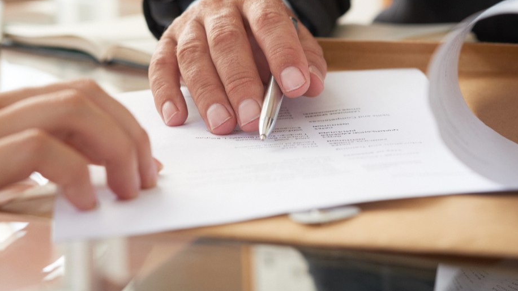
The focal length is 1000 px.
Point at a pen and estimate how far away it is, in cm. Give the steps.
Location: (272, 104)
Endpoints: (261, 140), (293, 17)
Apparent size = √((293 - 261)² + (140 - 17)²) = 127 px
Actual size ≈ 7.5 cm
Distance = focal length × actual size / apparent size = 1000 × 7.5 / 127 = 59.1 cm
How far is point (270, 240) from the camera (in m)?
0.465
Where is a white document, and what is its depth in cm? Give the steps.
Location: (286, 163)
Endpoints: (58, 203), (435, 131)
Apparent size = √((435 - 58)² + (203 - 131)²) = 384 px
Actual size ≈ 20.6 cm
Distance = focal length × actual size / apparent size = 1000 × 20.6 / 384 = 53.6 cm
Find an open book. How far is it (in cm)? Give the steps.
Location: (90, 39)
Endpoints: (5, 35), (155, 44)
Apparent size = √((155 - 5)² + (44 - 35)²) = 150 px
Actual size ≈ 12.8 cm
Distance = focal length × actual size / apparent size = 1000 × 12.8 / 150 = 85.3 cm
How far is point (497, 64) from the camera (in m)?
0.686
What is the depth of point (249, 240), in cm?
46.7
